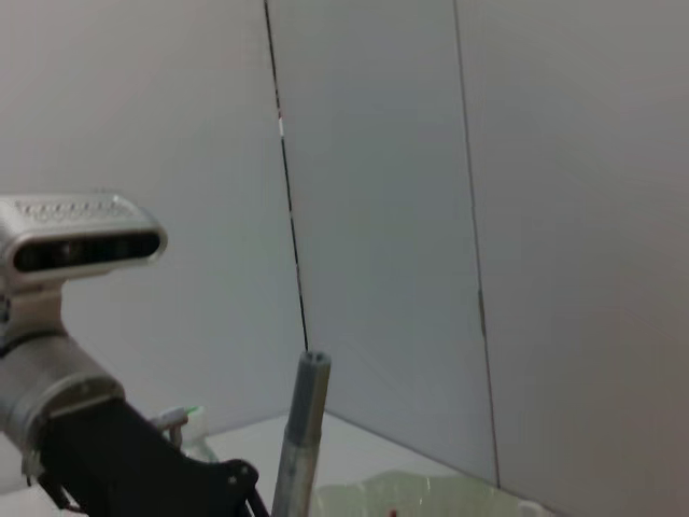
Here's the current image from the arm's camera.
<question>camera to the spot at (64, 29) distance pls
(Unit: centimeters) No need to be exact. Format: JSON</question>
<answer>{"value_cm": 83}</answer>
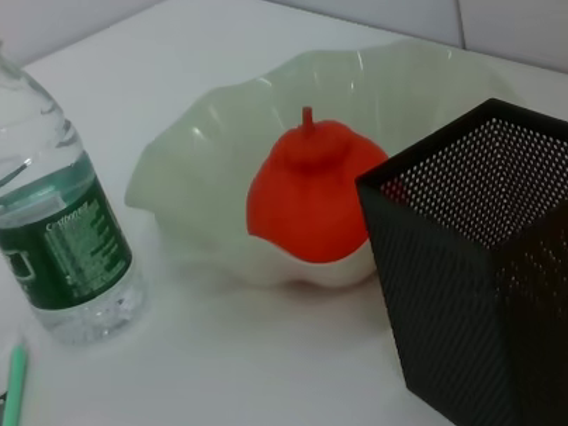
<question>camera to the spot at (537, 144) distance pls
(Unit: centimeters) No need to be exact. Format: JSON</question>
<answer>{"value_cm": 32}</answer>
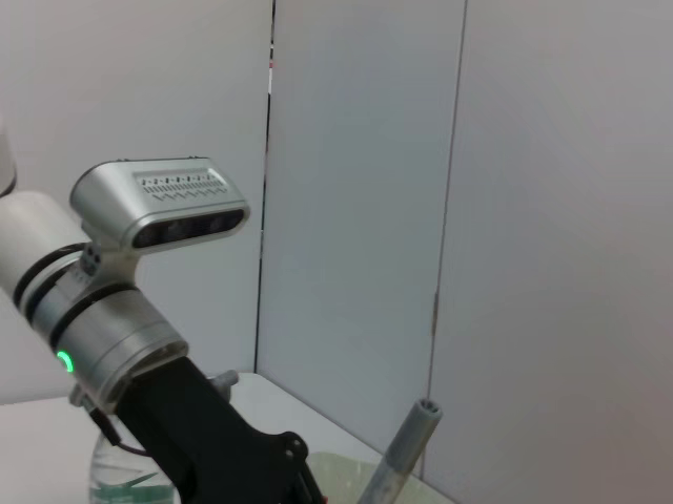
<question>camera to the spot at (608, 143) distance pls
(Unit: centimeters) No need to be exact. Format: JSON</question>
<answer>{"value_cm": 52}</answer>
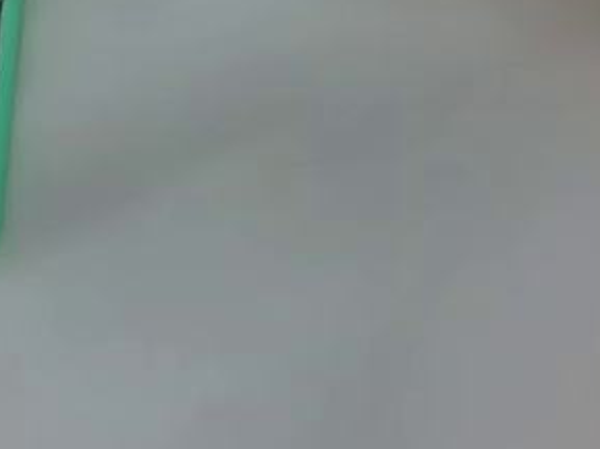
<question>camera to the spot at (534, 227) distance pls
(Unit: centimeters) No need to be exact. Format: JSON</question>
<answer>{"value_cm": 31}</answer>
